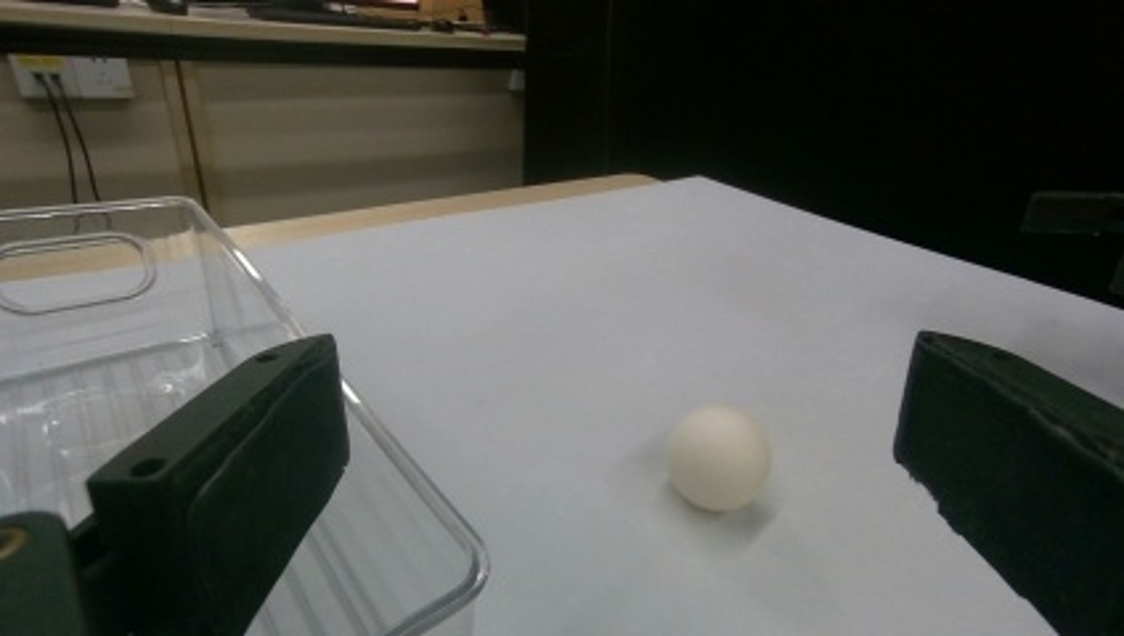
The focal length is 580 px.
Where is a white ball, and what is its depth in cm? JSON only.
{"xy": [719, 457], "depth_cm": 20.9}
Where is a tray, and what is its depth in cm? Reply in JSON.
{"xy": [139, 303], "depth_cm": 27.6}
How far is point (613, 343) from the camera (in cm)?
33.6
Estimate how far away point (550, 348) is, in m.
0.325
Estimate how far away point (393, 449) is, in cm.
13.6
